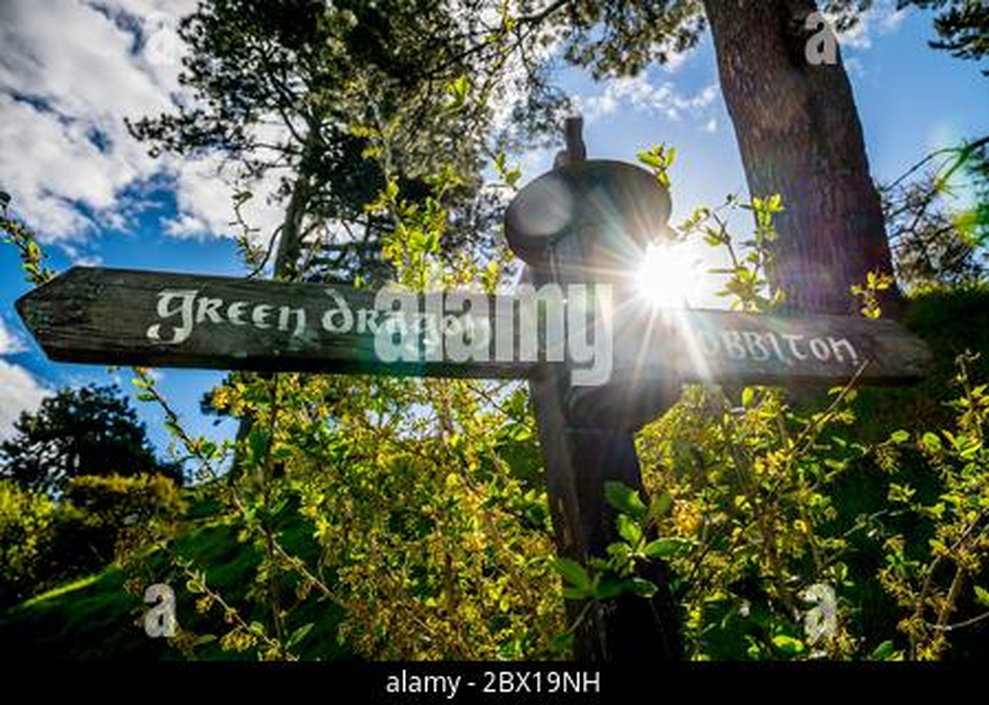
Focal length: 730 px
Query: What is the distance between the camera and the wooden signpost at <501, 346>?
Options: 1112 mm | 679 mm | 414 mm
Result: 1112 mm
